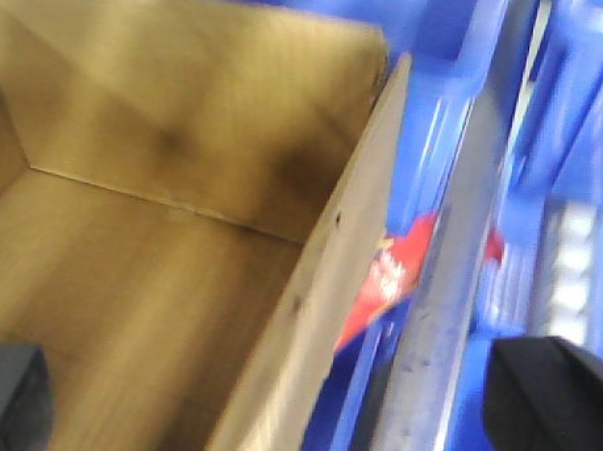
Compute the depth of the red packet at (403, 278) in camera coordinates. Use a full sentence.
Seen from the camera, the red packet at (403, 278) lies at a depth of 480mm.

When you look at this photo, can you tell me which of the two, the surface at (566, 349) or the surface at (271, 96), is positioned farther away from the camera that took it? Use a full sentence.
Given the surface at (566, 349) and the surface at (271, 96), the farther one from the lens is the surface at (271, 96).

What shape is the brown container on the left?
It is box-shaped, with flat sides and straight inner corners.

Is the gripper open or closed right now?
Open

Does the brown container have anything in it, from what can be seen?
No, it looks empty

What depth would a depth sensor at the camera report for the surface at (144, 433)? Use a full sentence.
The surface at (144, 433) sits 387mm from the camera.

